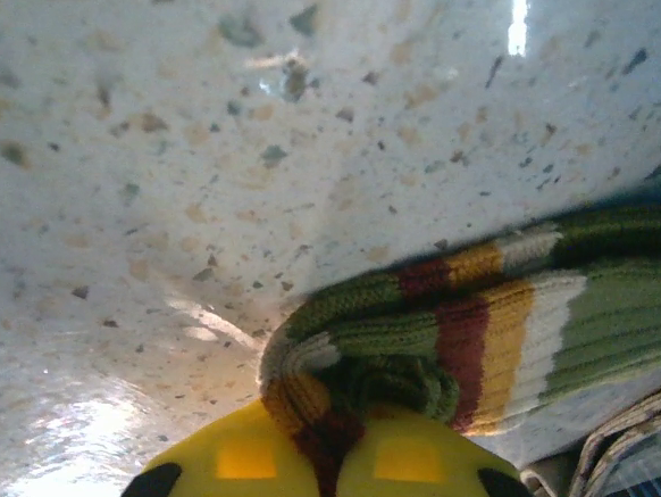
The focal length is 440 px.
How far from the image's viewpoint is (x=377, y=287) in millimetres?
74

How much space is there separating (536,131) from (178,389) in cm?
7.8

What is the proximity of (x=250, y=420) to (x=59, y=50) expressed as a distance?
0.199ft

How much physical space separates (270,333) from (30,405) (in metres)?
0.04

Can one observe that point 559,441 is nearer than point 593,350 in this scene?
No

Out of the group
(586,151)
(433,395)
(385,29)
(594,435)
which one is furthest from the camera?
(594,435)

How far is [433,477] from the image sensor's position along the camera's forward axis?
0.198 feet

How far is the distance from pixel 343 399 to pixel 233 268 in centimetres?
3.6

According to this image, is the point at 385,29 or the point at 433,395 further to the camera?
the point at 433,395

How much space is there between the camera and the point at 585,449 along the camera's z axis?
237mm

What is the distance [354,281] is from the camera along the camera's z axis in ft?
0.25

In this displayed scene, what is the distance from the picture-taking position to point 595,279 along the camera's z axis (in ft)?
0.27

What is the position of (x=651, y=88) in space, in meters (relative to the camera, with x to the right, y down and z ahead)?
(0.044, -0.022, 0.062)

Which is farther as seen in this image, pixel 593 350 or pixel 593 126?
pixel 593 350

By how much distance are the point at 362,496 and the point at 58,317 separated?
0.161 feet

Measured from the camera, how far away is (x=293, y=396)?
7.6 centimetres

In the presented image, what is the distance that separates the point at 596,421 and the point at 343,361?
0.658 feet

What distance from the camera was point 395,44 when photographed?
47 millimetres

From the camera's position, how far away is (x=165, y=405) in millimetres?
90

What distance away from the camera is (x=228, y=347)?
0.265 feet

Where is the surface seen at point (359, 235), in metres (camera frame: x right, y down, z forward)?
(0.004, -0.002, 0.068)

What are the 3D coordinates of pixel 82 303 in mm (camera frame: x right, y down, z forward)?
(-35, 8, 62)

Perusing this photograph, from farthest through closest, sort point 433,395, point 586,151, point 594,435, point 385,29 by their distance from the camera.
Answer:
point 594,435, point 433,395, point 586,151, point 385,29
